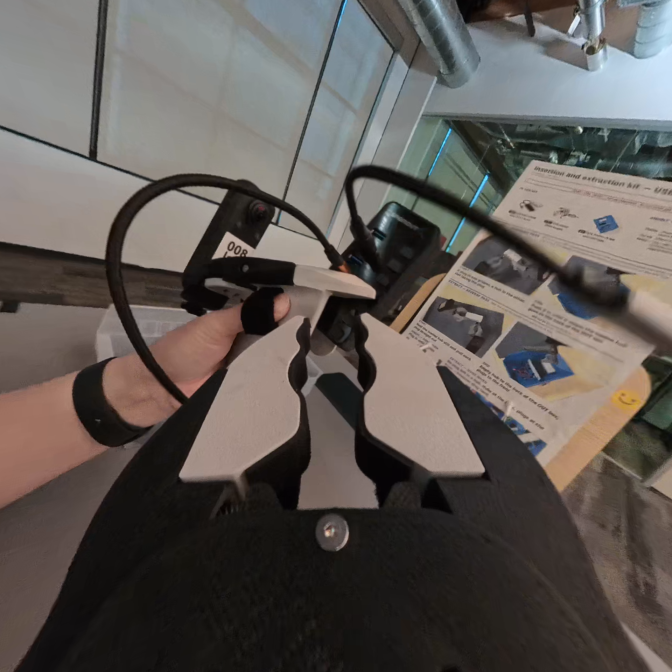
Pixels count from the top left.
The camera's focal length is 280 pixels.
(1) Report the point-to-point distance between point (231, 344) and point (511, 197). Give it in m. A rough figure will do.
Solution: 0.5
(2) How far apart, point to point, are point (538, 149) and point (31, 293) in m? A rough figure will do.
Solution: 5.0
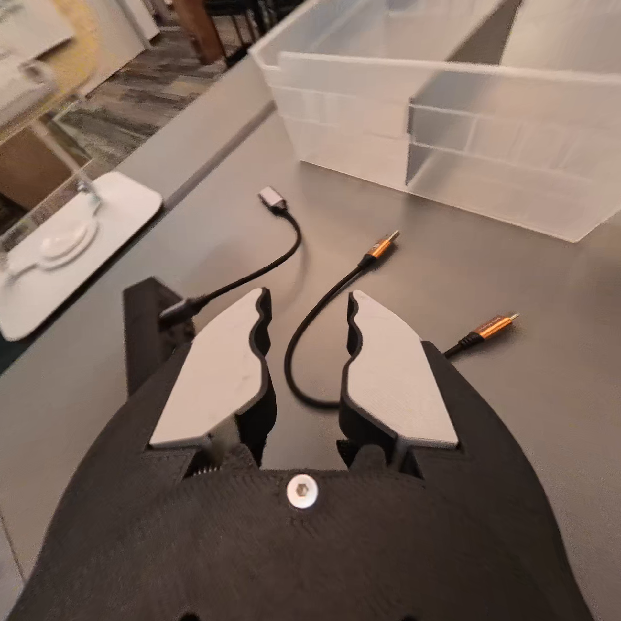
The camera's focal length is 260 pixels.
(3) Report the point-to-point distance between point (92, 211) and point (562, 11). Give it in m. A rough figure will do.
Solution: 0.5
(4) How far apart, point to point, are point (298, 171) and point (179, 78) in m? A rough figure will do.
Solution: 3.0
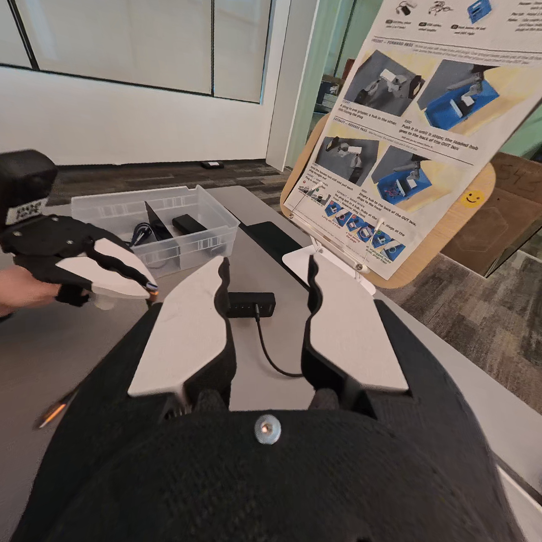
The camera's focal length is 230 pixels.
(5) Report the point-to-point distance between point (269, 208) and point (517, 456). Give it in m. A rough figure will do.
Solution: 0.8
(6) How far apart, point to point, are point (438, 190) and point (65, 168) in m? A rough figure will do.
Solution: 3.1
